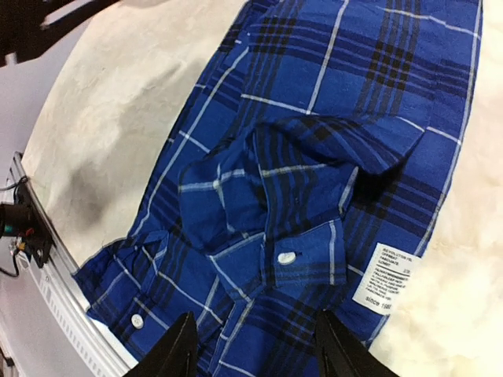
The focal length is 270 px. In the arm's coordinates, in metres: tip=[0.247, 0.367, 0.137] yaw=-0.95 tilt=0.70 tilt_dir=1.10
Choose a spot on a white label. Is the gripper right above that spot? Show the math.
White label: pixel (387, 275)
Spot straight below the gripper: (305, 280)
Error right in the image ≈ 0.061 m
Error up in the image ≈ 0.001 m
Image right, in the arm's axes = (cos(yaw), sin(yaw)) = (cos(-0.95), sin(-0.95)) = (0.582, -0.813)
Image up, in the arm's axes = (-sin(yaw), cos(yaw)) = (0.813, 0.582)
Move = error right × image right + error up × image up = 0.061 × (0.582, -0.813) + 0.001 × (0.813, 0.582) = (0.036, -0.049) m
Goal = tip + move = (0.247, 0.367) + (0.036, -0.049) = (0.283, 0.318) m
Length of the move = √(0.036² + (-0.049)²) = 0.061 m
Lined up (within 0.02 m)? 0.061 ≥ 0.02, so no
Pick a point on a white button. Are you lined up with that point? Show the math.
White button: pixel (285, 258)
Spot straight below the gripper: (305, 280)
Error right in the image ≈ -0.012 m
Error up in the image ≈ 0.018 m
Image right, in the arm's axes = (cos(yaw), sin(yaw)) = (cos(-0.95), sin(-0.95)) = (0.582, -0.813)
Image up, in the arm's axes = (-sin(yaw), cos(yaw)) = (0.813, 0.582)
Move = error right × image right + error up × image up = -0.012 × (0.582, -0.813) + 0.018 × (0.813, 0.582) = (0.008, 0.020) m
Goal = tip + move = (0.247, 0.367) + (0.008, 0.020) = (0.255, 0.387) m
Length of the move = √(0.008² + 0.020²) = 0.022 m
Lined up (within 0.02 m)? 0.022 ≥ 0.02, so no
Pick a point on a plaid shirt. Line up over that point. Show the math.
Plaid shirt: pixel (310, 152)
Spot straight below the gripper: (305, 280)
Error right in the image ≈ 0.016 m
Error up in the image ≈ 0.077 m
Image right, in the arm's axes = (cos(yaw), sin(yaw)) = (cos(-0.95), sin(-0.95)) = (0.582, -0.813)
Image up, in the arm's axes = (-sin(yaw), cos(yaw)) = (0.813, 0.582)
Move = error right × image right + error up × image up = 0.016 × (0.582, -0.813) + 0.077 × (0.813, 0.582) = (0.072, 0.032) m
Goal = tip + move = (0.247, 0.367) + (0.072, 0.032) = (0.319, 0.399) m
Length of the move = √(0.072² + 0.032²) = 0.079 m
Lined up already (within 0.02 m)? 0.079 ≥ 0.02, so no
